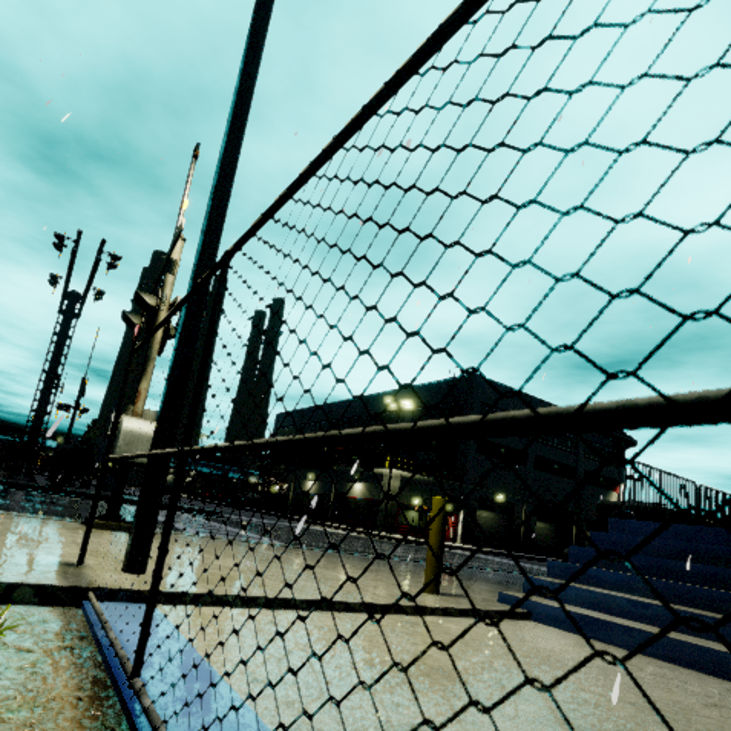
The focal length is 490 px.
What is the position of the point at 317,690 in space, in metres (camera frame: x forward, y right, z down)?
(2.34, -0.25, 1.65)

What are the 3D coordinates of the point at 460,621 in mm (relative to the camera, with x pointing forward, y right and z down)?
(5010, 971, 2691)

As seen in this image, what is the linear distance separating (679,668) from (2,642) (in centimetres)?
540

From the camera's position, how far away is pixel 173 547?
6276mm

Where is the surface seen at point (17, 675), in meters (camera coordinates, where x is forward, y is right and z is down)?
(1.97, -1.56, 1.39)

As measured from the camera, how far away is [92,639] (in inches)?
102

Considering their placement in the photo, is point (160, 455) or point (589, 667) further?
point (589, 667)

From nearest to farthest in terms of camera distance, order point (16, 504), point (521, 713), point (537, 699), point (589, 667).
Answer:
point (521, 713)
point (537, 699)
point (589, 667)
point (16, 504)

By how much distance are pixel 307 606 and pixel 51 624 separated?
6.92 feet

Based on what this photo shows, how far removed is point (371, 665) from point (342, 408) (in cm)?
5908

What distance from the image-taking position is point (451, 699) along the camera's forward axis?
2568 millimetres

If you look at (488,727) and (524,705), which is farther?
(524,705)

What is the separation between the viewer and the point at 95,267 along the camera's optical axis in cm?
1707

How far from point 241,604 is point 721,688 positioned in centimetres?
393

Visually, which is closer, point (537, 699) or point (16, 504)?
point (537, 699)

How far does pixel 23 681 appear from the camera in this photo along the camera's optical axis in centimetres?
193

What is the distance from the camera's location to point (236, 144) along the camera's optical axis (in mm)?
5351

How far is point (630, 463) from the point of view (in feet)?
1.95

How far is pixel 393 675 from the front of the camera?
281cm

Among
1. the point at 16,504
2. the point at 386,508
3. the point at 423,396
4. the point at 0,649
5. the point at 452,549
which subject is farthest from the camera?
the point at 423,396

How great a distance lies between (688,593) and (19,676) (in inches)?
253

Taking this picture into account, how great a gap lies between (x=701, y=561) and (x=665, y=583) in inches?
41.3

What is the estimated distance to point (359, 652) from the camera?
3.17 m
